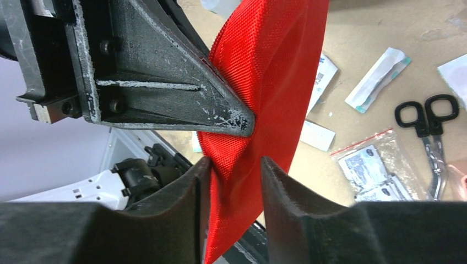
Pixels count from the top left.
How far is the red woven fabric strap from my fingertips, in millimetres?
69 millimetres
